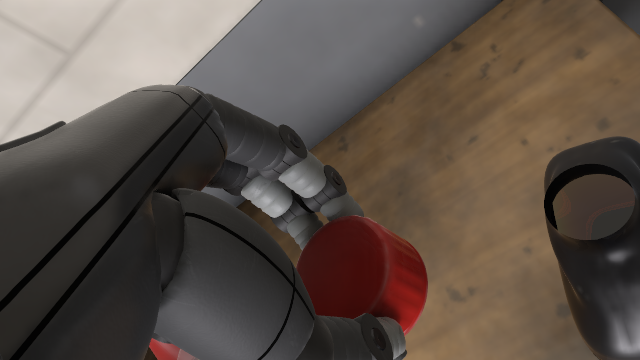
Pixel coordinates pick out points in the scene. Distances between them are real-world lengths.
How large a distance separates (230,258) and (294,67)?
0.48 metres

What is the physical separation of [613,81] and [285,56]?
0.32 meters

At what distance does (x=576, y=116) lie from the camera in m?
0.43

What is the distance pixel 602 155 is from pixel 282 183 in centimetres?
16.8

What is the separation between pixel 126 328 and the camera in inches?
2.46

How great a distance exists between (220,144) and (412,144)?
0.45 metres

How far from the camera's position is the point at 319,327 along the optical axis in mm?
97

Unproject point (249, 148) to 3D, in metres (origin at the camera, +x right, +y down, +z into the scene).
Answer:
(-0.020, -0.009, 0.132)

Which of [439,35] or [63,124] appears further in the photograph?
[439,35]

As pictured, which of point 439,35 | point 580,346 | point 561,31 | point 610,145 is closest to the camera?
point 610,145

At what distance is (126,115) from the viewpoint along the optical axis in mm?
88

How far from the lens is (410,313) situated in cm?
14.5

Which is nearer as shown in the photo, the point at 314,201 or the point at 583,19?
the point at 314,201

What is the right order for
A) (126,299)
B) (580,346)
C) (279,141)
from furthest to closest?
(580,346), (279,141), (126,299)

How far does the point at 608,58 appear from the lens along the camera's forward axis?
1.421 feet

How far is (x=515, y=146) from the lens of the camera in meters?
0.46

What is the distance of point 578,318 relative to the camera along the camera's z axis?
227 mm

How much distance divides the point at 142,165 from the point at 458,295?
1.341ft

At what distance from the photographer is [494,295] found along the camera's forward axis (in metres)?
0.42

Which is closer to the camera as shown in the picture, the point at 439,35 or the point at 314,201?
the point at 314,201

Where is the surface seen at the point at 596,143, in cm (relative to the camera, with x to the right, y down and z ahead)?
(14.7, -1.9, 25.2)

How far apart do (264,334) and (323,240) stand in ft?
0.25

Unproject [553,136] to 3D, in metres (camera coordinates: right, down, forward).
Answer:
(0.216, -0.040, 0.438)
